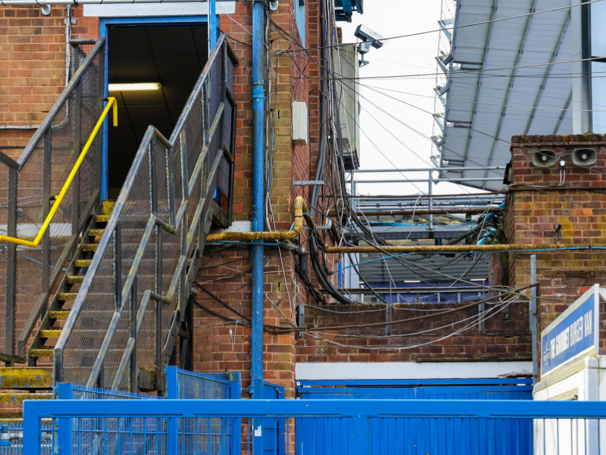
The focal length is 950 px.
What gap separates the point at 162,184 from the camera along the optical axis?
27.1 ft

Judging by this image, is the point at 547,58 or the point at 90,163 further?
the point at 547,58

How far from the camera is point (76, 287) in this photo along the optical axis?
379 inches

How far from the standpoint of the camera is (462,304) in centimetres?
1109

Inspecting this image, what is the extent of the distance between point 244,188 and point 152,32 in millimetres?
3762

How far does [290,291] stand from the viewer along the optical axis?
1072cm

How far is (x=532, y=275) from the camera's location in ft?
35.9

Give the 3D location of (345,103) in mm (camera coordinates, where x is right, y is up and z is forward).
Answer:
(871, 2532, 19433)

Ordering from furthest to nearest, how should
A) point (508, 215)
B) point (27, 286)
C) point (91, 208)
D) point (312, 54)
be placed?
point (312, 54) > point (508, 215) > point (91, 208) > point (27, 286)

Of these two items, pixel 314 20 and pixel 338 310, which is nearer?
pixel 338 310

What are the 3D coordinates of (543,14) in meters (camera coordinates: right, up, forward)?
(5.06, 4.47, 20.14)

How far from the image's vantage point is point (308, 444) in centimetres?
907

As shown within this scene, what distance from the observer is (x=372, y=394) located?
10.9 m

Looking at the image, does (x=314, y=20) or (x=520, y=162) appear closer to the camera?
(x=520, y=162)

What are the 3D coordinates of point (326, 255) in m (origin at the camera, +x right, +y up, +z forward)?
(0.39, -0.47, 16.14)

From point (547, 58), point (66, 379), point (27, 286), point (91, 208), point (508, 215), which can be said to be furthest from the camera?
point (547, 58)

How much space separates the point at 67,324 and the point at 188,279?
2763mm

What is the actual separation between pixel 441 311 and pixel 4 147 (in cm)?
539

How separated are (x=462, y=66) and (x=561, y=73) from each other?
3.32 metres

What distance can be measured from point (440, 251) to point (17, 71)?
5.62 m

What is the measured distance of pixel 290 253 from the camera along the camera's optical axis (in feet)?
35.1

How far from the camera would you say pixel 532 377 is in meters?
10.8

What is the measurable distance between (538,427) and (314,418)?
4561 mm
